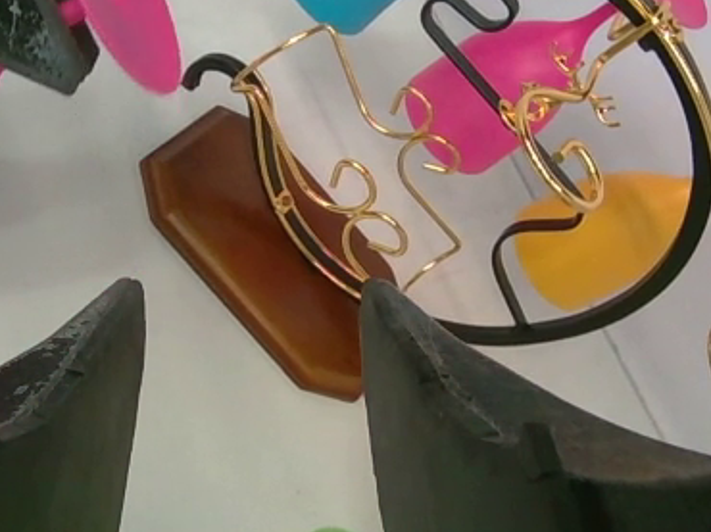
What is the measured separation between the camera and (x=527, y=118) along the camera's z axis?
0.397 metres

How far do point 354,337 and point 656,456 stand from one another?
1.523 ft

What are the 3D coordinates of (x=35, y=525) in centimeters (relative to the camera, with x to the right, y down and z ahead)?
(-3.1, 2.5, 7.2)

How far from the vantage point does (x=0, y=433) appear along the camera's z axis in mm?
73

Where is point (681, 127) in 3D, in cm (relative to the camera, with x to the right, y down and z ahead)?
(29.1, -12.6, 70.8)

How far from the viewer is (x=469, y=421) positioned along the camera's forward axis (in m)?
0.083

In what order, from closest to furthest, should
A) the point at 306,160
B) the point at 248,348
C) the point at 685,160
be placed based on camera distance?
the point at 248,348 < the point at 306,160 < the point at 685,160

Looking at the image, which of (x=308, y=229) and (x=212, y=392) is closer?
(x=212, y=392)

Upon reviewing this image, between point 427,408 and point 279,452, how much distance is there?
39.5 cm

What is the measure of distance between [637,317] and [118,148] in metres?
0.534

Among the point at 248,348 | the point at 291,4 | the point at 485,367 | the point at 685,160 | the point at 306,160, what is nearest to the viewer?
the point at 485,367

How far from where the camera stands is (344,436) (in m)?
0.512

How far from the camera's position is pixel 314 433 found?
1.628ft

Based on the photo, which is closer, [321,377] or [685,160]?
[321,377]

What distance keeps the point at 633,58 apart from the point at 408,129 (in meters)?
0.221

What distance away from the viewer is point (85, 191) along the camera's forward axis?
45.0 centimetres

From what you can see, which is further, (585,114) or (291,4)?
(585,114)

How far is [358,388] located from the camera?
0.521 metres

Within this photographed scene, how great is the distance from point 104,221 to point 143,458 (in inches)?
5.66

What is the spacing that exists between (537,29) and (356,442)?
28.9 cm

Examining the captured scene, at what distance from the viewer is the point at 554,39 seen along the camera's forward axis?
1.503ft

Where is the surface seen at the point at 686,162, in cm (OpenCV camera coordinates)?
(29.6, -9.5, 71.0)

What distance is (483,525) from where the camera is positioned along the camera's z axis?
74 millimetres
